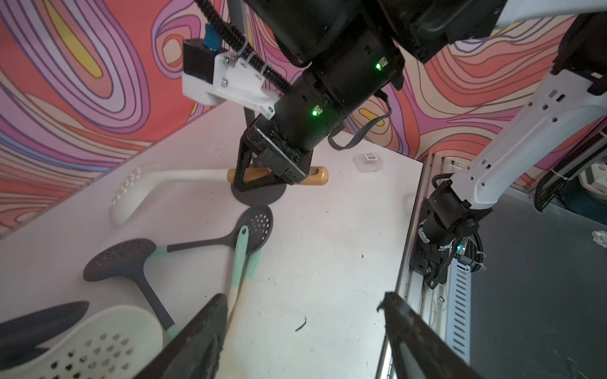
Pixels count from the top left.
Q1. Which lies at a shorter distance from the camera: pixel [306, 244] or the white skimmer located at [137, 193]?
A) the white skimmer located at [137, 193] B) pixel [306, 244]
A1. A

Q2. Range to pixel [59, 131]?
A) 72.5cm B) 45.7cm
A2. B

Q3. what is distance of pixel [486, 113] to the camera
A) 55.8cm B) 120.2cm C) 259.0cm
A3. A

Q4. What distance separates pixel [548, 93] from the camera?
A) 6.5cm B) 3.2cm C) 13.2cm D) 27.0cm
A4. D

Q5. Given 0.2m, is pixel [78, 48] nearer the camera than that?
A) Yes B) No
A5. B

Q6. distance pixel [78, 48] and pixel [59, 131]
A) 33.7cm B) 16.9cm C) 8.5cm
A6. B

